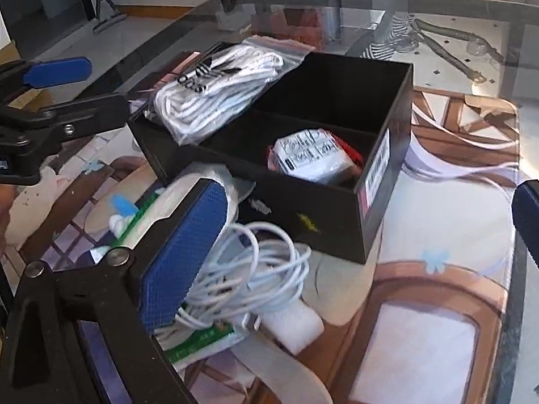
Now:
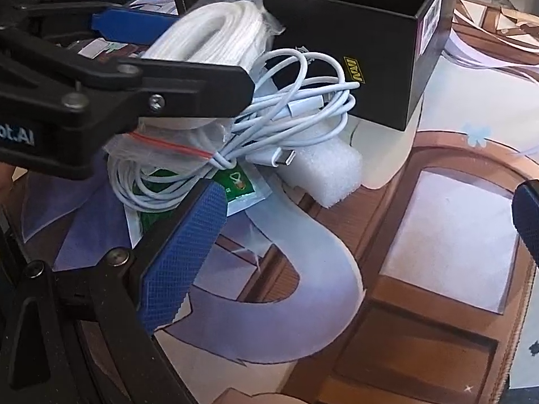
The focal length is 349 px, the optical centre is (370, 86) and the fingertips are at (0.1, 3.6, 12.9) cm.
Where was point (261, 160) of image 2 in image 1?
[234, 322]
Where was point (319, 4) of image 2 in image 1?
[267, 175]
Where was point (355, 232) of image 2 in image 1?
[324, 366]
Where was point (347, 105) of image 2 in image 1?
[302, 275]
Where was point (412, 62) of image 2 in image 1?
[359, 222]
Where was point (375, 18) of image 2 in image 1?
[319, 192]
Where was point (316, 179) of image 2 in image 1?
[280, 337]
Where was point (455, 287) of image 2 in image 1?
out of view
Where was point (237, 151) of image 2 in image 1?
[212, 317]
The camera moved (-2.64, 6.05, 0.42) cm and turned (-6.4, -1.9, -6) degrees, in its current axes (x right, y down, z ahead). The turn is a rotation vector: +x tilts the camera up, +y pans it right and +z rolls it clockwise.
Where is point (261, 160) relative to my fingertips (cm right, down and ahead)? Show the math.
In image 1: (234, 322)
Lens distortion: too large to triangulate
Estimated depth ~ 14.1 cm
Right of the camera ~ -4.6 cm
Down from the camera ~ 3.1 cm
From the fingertips = (right, down, depth) - fingertips = (-4.6, 3.1, 14.1) - (0.1, 3.6, 12.9) = (-4.7, -0.5, 1.2) cm
Would closing now pinch that exact spot? maybe
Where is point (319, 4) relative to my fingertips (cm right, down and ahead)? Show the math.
In image 1: (267, 175)
Lens distortion: small
Corrected for the turn = (267, 175) rotated by (6.4, 1.9, 6) degrees = (275, 124)
Parallax in y = 124 - 4 = 120 px
Pixels from centre = 124 - 86 = 38 px
Depth = (focal length * move down - pixels from centre * move ahead) / parallax = (349 * 6.05 - 38 * 0.42) / 120 = (2111.45 - 15.96) / 120 = 2095.49 / 120 = 17.5 cm
Right of the camera = (x - centre x) * depth / focal length = (319 - 370) * 17.5 / 349 = -2.6 cm
Down from the camera = (y - centre y) * depth / focal length = (4 - 86) * 17.5 / 349 = -4.1 cm
From the fingertips = (right, down, depth) - fingertips = (-2.6, -4.1, 17.5) - (0.1, 3.6, 12.9) = (-2.7, -7.7, 4.6) cm
Would closing now pinch that exact spot? no
